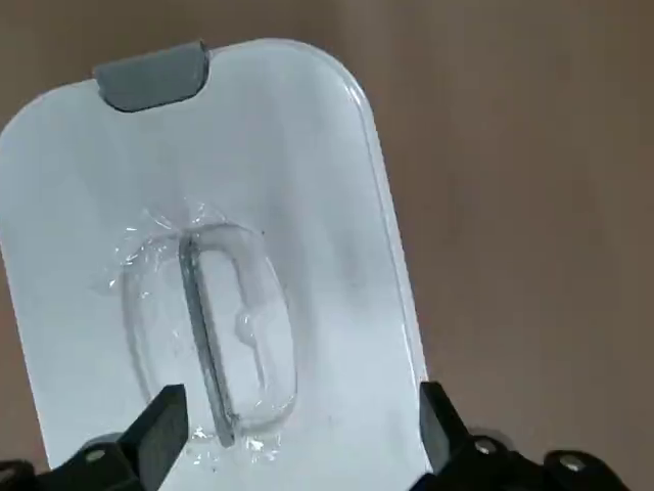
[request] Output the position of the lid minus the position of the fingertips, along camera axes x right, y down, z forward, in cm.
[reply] (-2.3, -10.9, 6.5)
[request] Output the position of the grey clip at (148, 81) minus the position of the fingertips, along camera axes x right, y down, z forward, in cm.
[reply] (-9.2, -14.7, 6.3)
